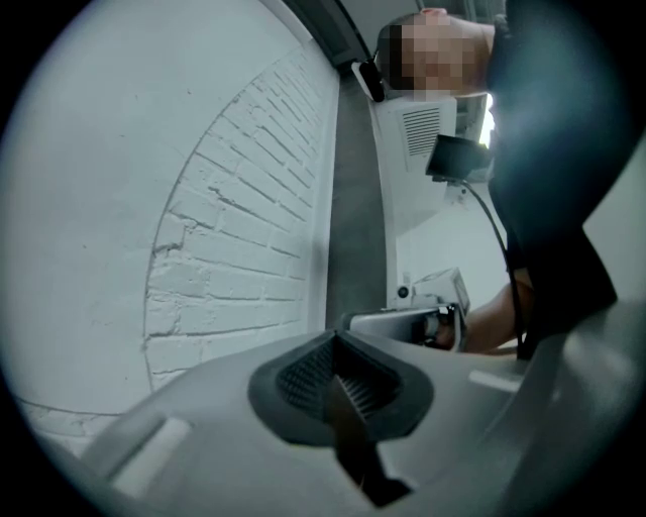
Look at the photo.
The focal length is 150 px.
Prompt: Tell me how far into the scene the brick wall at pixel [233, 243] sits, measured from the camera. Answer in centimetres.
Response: 17.6

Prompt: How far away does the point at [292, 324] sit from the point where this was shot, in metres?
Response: 0.261

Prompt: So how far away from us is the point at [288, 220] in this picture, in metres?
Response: 0.252

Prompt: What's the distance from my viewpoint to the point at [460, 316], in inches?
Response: 5.2

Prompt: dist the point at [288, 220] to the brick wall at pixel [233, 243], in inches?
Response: 4.1

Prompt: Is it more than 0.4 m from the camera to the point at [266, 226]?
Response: No.

